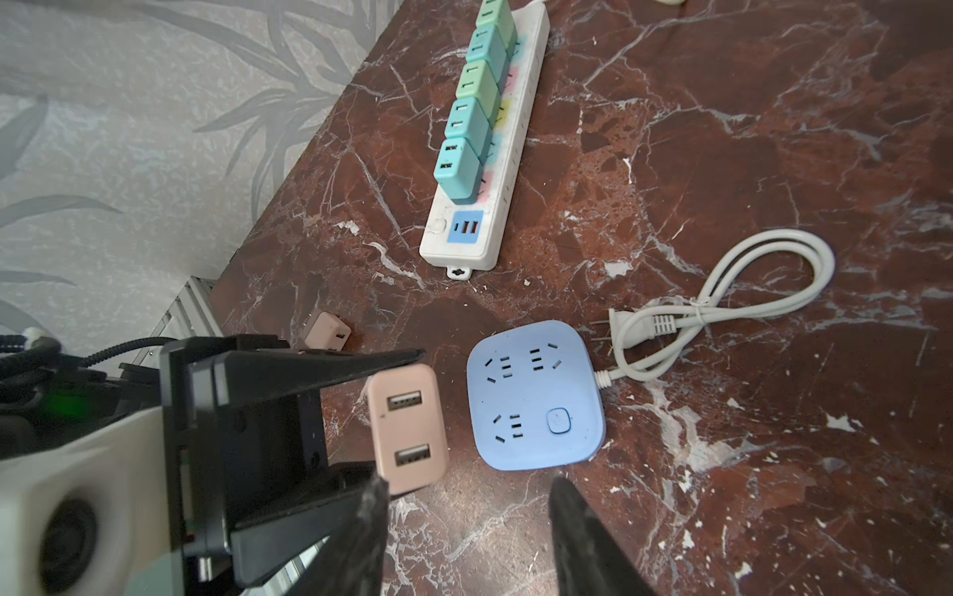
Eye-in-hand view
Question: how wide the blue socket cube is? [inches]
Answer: 3.9

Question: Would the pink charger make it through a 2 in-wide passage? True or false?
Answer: true

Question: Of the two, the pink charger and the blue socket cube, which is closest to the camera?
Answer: pink charger

